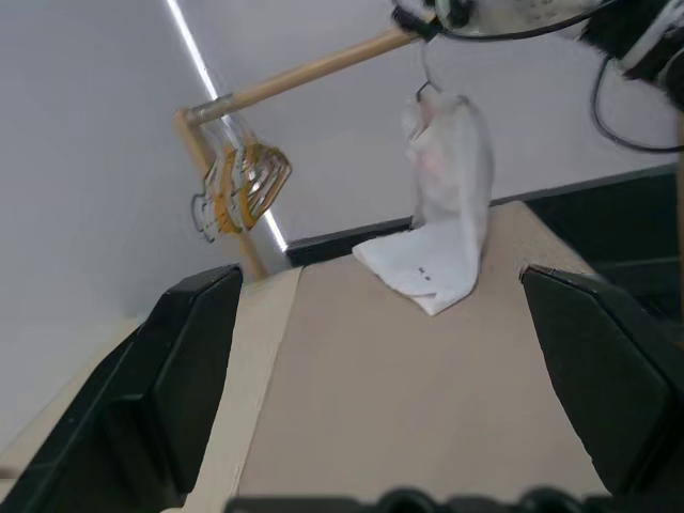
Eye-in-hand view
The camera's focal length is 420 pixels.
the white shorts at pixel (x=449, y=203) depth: 62.6 cm
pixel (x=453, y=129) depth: 56.4 cm
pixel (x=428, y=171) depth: 62.6 cm
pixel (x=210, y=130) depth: 69.3 cm
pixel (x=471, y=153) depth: 54.9 cm
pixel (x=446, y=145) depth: 58.6 cm
